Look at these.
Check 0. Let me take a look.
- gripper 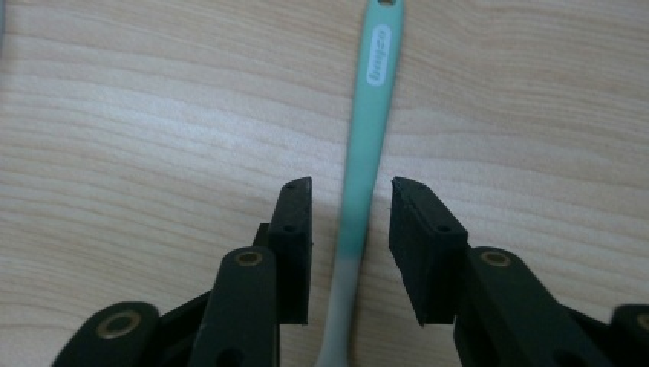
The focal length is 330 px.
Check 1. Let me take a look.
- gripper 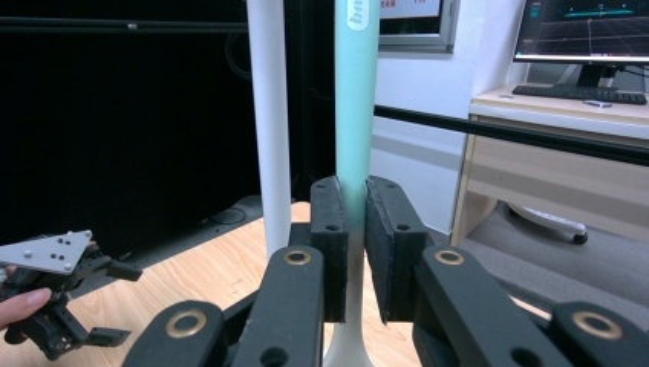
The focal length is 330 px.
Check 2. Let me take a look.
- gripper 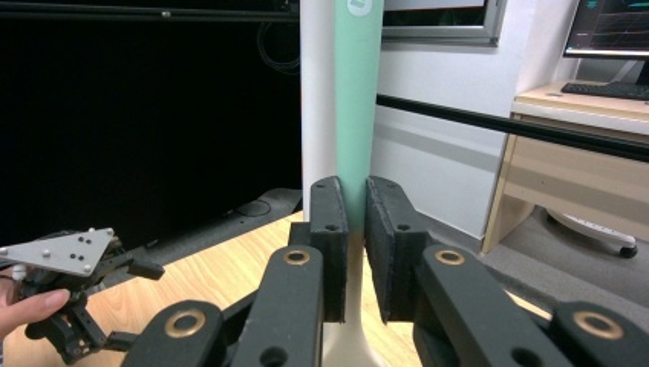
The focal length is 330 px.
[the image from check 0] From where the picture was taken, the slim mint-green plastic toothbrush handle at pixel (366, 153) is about 12.7 centimeters away.
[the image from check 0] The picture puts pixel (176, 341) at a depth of 6.2 centimeters.
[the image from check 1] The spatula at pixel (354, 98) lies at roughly 9.0 centimeters from the camera.
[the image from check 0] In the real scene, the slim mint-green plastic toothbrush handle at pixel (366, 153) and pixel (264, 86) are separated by 5.0 centimeters, point to point.
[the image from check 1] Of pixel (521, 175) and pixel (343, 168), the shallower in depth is pixel (343, 168).
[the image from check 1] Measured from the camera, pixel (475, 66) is 129.1 centimeters away.
